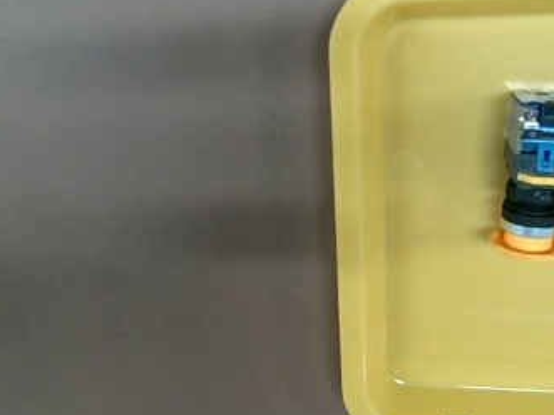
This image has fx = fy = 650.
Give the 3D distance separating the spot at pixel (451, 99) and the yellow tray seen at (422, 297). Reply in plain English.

The direct distance between the spot at pixel (451, 99) and the yellow tray seen at (422, 297) works out to 11.5 cm.

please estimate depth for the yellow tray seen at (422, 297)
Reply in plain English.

From where the picture was taken, the yellow tray seen at (422, 297) is about 37.1 cm away.

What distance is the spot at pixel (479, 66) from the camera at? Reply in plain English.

The range from the camera to the spot at pixel (479, 66) is 32.3 cm.

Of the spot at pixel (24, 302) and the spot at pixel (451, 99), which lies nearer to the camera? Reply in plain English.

In the depth comparison of the spot at pixel (24, 302) and the spot at pixel (451, 99), the closer one is the spot at pixel (451, 99).

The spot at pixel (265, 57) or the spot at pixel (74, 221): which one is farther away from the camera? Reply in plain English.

For the spot at pixel (265, 57) versus the spot at pixel (74, 221), the deeper object is the spot at pixel (74, 221).

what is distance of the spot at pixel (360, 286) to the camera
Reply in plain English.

Relative to the camera, the spot at pixel (360, 286) sits at a depth of 34.9 cm.

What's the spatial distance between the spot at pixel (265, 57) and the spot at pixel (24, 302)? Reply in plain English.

As the crow flies, the spot at pixel (265, 57) to the spot at pixel (24, 302) is 22.9 cm.

